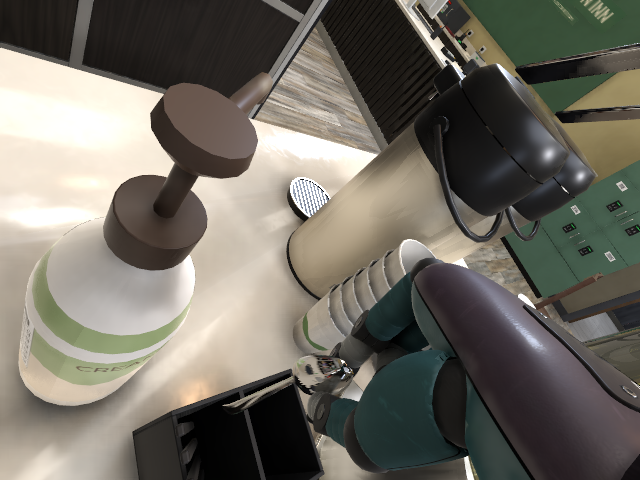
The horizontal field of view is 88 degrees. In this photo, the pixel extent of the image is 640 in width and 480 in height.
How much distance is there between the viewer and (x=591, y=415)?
63 mm

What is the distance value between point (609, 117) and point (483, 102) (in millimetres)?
303

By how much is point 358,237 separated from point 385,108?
325.9 centimetres

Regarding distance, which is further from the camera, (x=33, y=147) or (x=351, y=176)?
(x=351, y=176)

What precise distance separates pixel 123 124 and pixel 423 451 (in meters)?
0.605

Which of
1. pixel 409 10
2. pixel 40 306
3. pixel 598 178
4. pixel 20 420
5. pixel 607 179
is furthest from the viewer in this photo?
pixel 598 178

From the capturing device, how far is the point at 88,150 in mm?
470

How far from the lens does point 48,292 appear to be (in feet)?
0.634

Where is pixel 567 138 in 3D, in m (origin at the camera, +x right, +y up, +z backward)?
(0.370, 0.152, -0.497)

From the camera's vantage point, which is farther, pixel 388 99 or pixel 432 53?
pixel 388 99

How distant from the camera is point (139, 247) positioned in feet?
0.544

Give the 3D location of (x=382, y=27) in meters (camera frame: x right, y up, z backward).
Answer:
(0.642, 2.182, -3.414)

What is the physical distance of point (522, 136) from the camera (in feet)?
1.124

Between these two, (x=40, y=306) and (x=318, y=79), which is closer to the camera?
(x=40, y=306)

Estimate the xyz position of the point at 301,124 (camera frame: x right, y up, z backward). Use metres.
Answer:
(-0.151, 0.941, -2.709)

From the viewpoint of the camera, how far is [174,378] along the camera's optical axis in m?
0.392

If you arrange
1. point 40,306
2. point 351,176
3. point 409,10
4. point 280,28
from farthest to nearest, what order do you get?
point 409,10
point 280,28
point 351,176
point 40,306

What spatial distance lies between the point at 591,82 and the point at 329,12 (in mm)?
3301

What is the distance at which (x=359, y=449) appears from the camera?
0.371ft

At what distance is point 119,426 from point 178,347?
97 millimetres

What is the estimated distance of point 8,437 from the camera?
289mm

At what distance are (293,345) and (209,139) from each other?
1.433 ft

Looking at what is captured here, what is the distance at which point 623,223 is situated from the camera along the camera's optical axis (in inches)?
136.66
